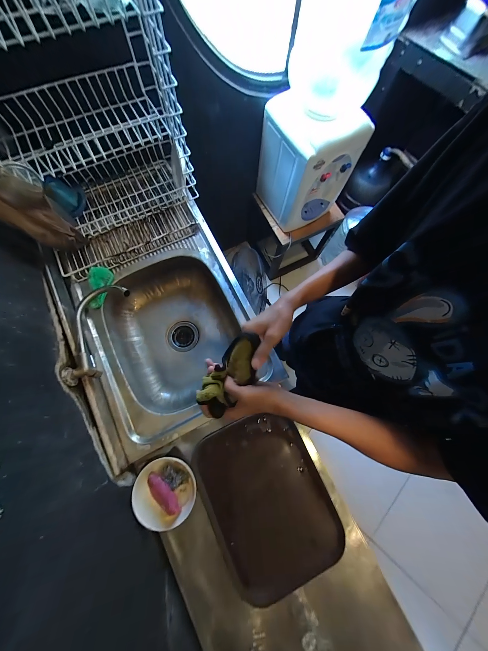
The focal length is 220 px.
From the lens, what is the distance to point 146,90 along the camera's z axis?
0.608m

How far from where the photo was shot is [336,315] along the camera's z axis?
0.466 metres

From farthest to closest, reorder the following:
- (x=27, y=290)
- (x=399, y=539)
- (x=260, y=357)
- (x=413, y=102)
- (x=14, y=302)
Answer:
(x=399, y=539)
(x=413, y=102)
(x=27, y=290)
(x=14, y=302)
(x=260, y=357)

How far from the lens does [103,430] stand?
52.7cm

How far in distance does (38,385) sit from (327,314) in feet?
2.041

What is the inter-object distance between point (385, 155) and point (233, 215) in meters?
0.919

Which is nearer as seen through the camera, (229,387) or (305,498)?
(229,387)

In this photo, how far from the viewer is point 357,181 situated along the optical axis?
4.116ft

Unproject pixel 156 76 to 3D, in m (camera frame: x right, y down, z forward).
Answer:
(-0.234, -0.668, 0.581)

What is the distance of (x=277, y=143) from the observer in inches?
34.62

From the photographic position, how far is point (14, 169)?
0.467 m

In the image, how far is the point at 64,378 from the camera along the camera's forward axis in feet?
1.644

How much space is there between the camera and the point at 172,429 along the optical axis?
23.39 inches

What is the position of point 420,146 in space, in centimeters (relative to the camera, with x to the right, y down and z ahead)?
(94.9, -96.0, 116.0)

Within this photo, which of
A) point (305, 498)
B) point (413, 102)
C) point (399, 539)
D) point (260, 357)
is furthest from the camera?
point (399, 539)

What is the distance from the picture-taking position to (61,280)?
2.162ft

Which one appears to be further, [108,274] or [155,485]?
[108,274]

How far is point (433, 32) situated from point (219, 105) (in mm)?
787

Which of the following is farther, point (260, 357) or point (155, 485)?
point (155, 485)

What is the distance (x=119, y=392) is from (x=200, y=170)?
1.161 meters

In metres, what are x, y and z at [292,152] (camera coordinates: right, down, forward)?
(0.173, -0.621, 0.776)

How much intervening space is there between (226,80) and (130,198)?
50.4cm

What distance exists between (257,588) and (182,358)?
2.050ft
